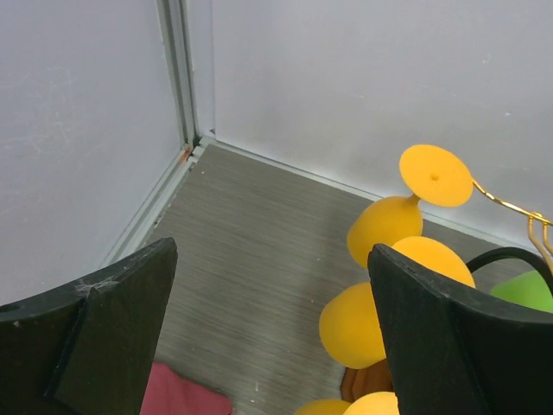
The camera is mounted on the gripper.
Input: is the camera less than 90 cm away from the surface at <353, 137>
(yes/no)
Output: Yes.
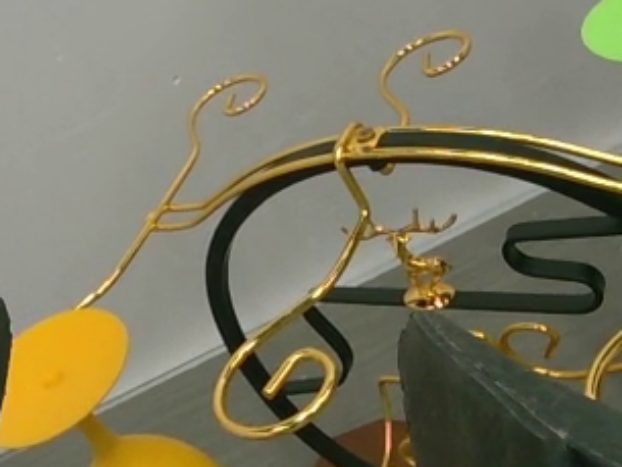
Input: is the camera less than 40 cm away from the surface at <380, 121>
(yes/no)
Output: No.
